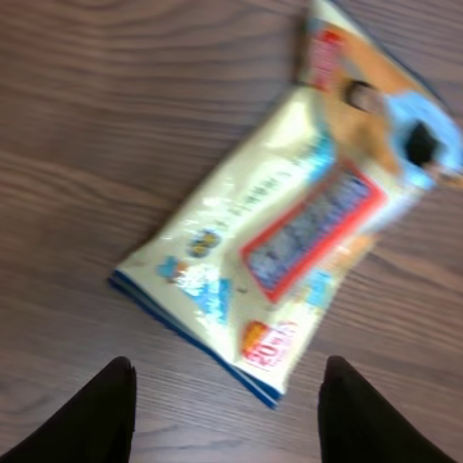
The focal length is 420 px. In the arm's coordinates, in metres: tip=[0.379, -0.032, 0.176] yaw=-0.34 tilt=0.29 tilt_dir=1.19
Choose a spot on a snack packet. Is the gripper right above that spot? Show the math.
Snack packet: at (237, 274)
Where the gripper would land: (216, 244)
Offset right in the image ~ 0.012 m
Offset up in the image ~ -0.017 m
Image right, in the arm's axes = (cos(yaw), sin(yaw)) = (cos(-0.34), sin(-0.34)) = (0.943, -0.333)
Image up, in the arm's axes = (-sin(yaw), cos(yaw)) = (0.333, 0.943)
Move = offset right * image right + offset up * image up = 0.012 * (0.943, -0.333) + (-0.017) * (0.333, 0.943) = (0.006, -0.020) m
Target = tip + move = (0.379, -0.032) + (0.006, -0.020) = (0.385, -0.052) m
Distance to move = sqrt(0.006**2 + (-0.020)**2) = 0.021 m
Lined up (within 0.02 m)? 0.021 >= 0.02, so no
